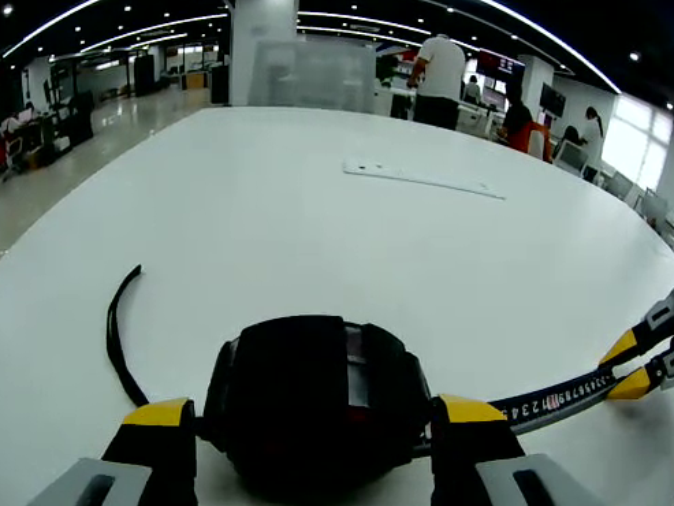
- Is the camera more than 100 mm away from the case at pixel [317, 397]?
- no
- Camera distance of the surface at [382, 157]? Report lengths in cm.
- 50.2 cm
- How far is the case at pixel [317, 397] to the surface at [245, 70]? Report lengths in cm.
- 547.2 cm
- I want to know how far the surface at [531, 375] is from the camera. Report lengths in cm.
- 16.9 cm
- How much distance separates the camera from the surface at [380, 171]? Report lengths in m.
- 0.443 m
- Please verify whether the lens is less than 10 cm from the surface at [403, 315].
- no
